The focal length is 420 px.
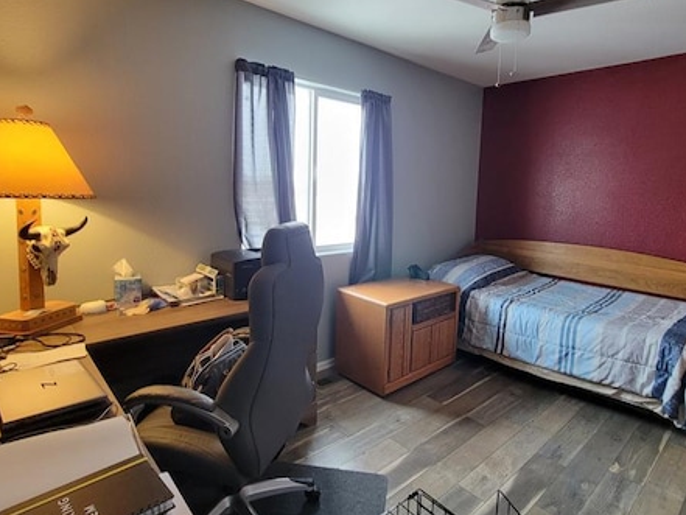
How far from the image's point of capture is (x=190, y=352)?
7.87 ft

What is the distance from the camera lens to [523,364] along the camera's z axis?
293 centimetres

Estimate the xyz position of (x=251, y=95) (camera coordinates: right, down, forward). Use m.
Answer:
(-0.53, -0.96, 2.45)

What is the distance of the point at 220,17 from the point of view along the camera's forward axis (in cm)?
232

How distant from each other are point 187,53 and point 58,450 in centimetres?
198

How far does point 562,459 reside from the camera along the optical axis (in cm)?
217

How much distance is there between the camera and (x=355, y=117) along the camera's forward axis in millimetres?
3114

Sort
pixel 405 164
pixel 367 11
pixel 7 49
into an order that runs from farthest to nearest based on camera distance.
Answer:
pixel 405 164
pixel 367 11
pixel 7 49

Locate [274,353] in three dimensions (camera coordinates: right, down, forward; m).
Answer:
(-0.22, 0.32, 1.43)

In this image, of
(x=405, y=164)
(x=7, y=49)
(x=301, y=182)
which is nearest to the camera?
(x=7, y=49)

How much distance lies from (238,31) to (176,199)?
3.40 feet

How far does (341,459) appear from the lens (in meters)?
2.21

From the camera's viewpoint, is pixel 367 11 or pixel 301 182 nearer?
pixel 367 11

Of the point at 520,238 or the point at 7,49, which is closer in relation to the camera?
the point at 7,49

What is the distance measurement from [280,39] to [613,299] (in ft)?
9.75

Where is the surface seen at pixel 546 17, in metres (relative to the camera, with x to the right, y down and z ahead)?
(1.22, -1.43, 2.33)

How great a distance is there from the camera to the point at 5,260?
6.27 feet

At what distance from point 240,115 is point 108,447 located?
1.91m

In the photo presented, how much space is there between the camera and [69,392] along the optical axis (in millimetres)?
1260

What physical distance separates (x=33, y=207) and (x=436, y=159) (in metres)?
2.93

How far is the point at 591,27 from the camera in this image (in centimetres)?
242

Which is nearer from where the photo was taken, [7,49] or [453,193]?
[7,49]

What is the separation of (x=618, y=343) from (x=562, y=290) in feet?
2.90
